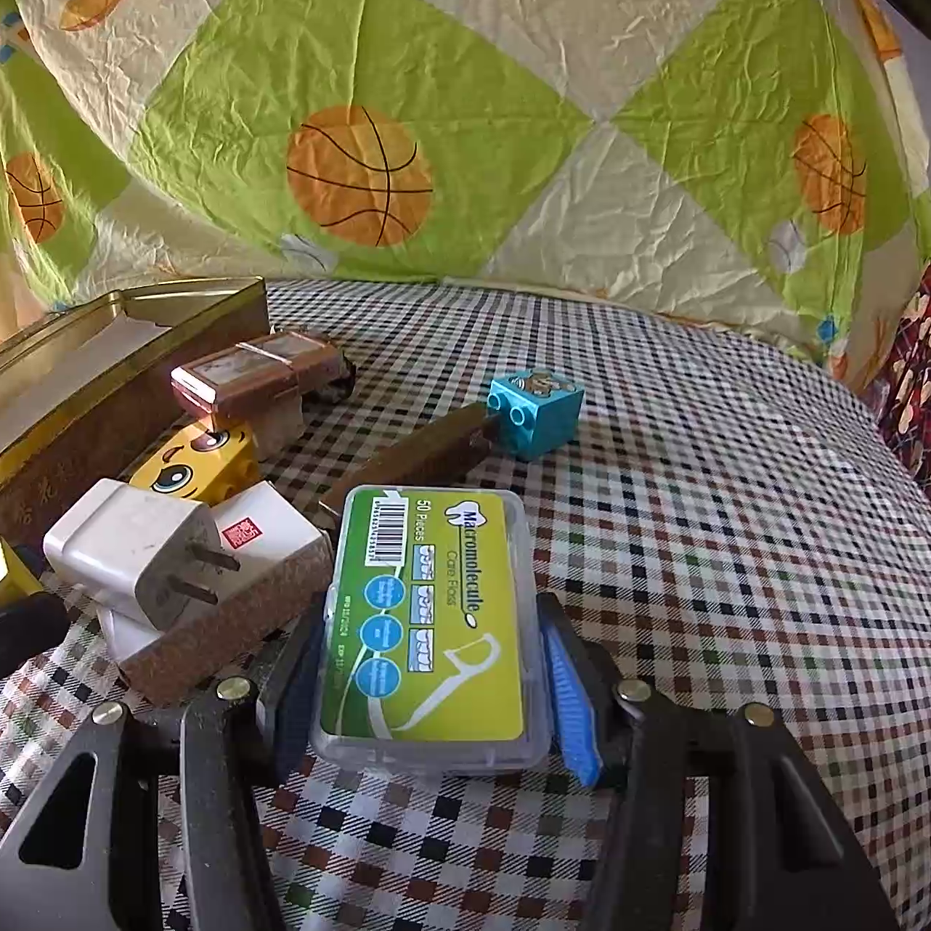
**Question:** What's the green label's width (centimeters)?
**Answer:** 4.2 cm

**Question:** From the camera's point of view, which is nearer: the blue toy brick @ (536, 401) or the yellow face block @ (205, 467)?
**Answer:** the yellow face block

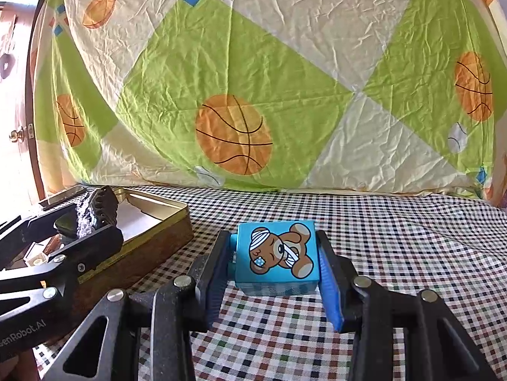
**Question:** What's the blue toy block @ (277, 255)'s width (centimeters)?
**Answer:** 3.7 cm

**Question:** From the camera's point of view, which is nearer: the blue toy block @ (277, 255) or the checked cloth @ (271, 350)?
**Answer:** the blue toy block

